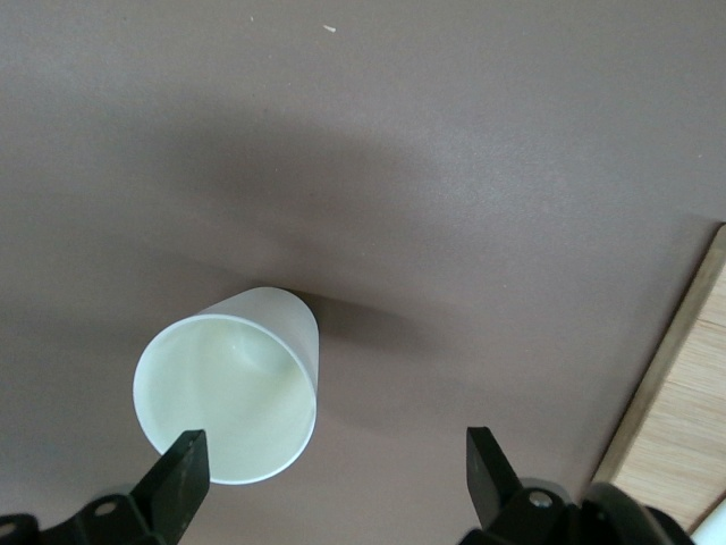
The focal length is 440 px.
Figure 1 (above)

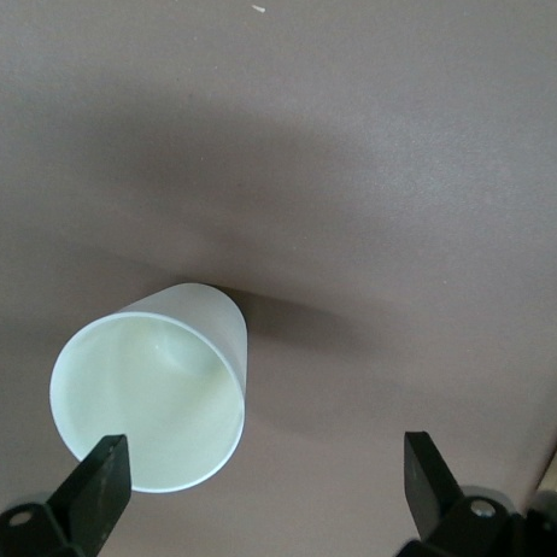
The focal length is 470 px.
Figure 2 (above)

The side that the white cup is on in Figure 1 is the left.
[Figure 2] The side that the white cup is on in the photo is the left.
